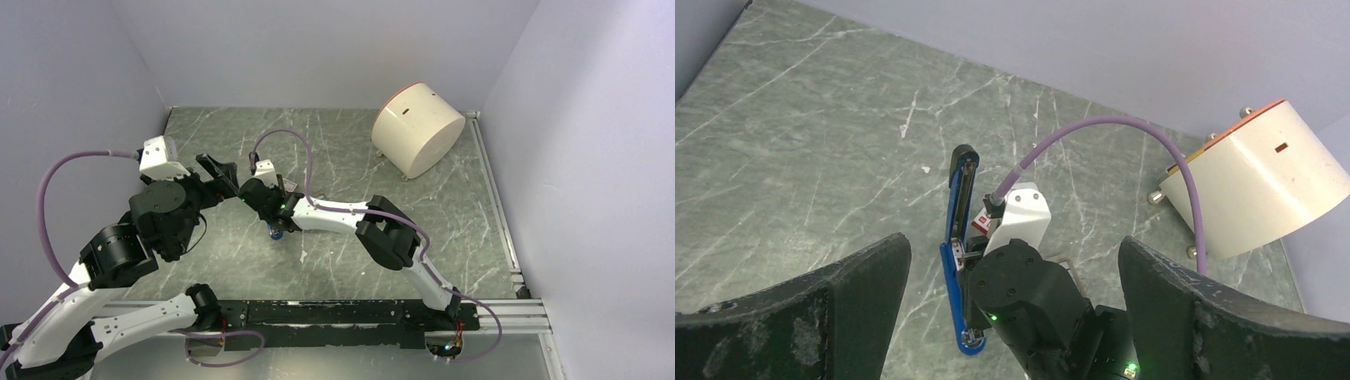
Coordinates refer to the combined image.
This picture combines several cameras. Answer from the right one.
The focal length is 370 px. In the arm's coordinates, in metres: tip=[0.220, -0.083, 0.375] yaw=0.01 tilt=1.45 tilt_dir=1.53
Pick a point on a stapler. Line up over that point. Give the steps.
Stapler: pixel (950, 287)
Going straight down, the gripper lands at: (901, 362)
Error right in the picture ≈ 0.045 m
Error up in the picture ≈ 0.092 m
Picture right, in the arm's axes = (cos(yaw), sin(yaw)) = (cos(0.01), sin(0.01)) = (1.000, 0.010)
Picture up, in the arm's axes = (-sin(yaw), cos(yaw)) = (-0.010, 1.000)
Move = error right * picture right + error up * picture up = 0.045 * (1.000, 0.010) + 0.092 * (-0.010, 1.000) = (0.044, 0.092) m
New position = tip + move = (0.220, -0.083) + (0.044, 0.092) = (0.264, 0.009) m
Distance to move = sqrt(0.044^2 + 0.092^2) = 0.102 m
Lined up before the move (within 0.02 m)? 0.102 >= 0.02, so no
